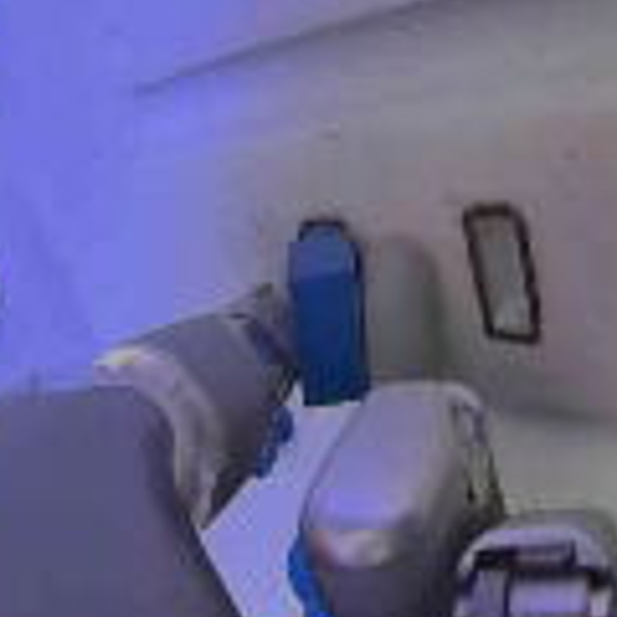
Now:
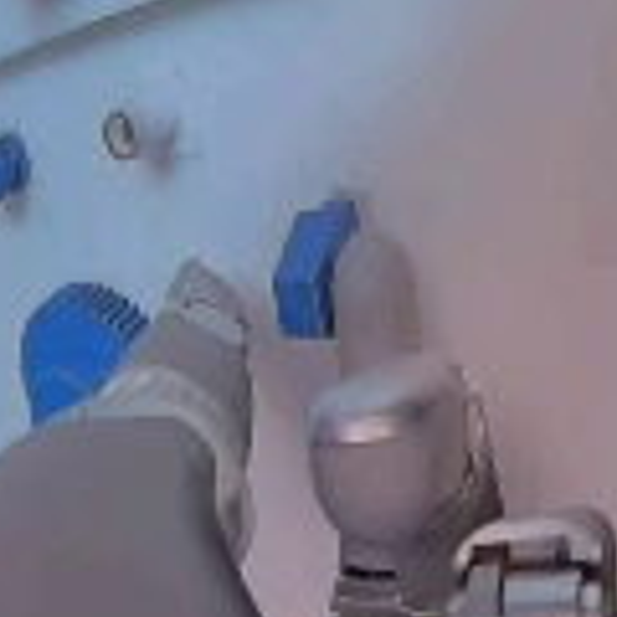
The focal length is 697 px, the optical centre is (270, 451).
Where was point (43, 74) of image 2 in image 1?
hidden
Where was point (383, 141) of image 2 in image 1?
out of view
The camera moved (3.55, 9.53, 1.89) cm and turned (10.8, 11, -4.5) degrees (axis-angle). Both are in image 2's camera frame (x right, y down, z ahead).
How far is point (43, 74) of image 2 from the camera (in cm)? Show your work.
Match in image 1: hidden, so can't triangulate
Depth ≈ 16.2 cm
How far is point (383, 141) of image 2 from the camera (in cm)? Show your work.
Match in image 1: out of view, so can't triangulate
Depth ≈ 13.2 cm
